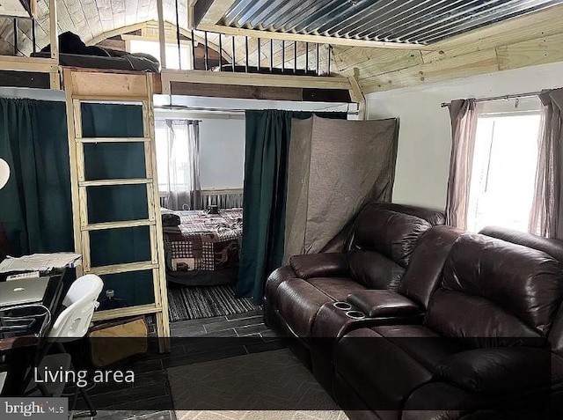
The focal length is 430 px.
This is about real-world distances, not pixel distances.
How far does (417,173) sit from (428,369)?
73.3 inches

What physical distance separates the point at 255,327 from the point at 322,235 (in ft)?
3.14

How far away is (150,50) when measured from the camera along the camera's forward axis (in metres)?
5.79

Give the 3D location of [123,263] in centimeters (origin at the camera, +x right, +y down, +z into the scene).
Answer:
(-126, 43, 342)

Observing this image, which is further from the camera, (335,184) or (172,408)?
(335,184)

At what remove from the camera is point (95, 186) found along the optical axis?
3154mm

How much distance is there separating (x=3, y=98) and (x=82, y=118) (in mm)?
528

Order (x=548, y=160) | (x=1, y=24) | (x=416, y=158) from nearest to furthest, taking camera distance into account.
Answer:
(x=548, y=160)
(x=1, y=24)
(x=416, y=158)

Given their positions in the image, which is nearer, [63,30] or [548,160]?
[548,160]

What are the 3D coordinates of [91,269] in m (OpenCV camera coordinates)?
(-1.30, 0.41, 2.95)

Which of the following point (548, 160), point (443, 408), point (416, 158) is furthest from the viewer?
point (416, 158)

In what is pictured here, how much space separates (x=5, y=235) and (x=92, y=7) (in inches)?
85.9

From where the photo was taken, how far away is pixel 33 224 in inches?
125

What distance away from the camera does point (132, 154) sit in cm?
332

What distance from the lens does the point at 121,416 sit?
2459 millimetres

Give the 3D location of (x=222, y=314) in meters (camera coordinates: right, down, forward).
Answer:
(-0.53, 0.94, 3.87)

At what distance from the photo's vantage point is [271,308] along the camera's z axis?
3371mm

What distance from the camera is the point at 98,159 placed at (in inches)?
128

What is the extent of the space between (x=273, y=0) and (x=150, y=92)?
62.2 inches

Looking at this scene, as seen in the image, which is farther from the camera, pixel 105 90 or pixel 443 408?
pixel 105 90

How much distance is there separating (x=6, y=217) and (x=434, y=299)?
300 centimetres

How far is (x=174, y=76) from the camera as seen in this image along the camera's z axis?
3.37 meters

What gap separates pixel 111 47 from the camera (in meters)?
5.50
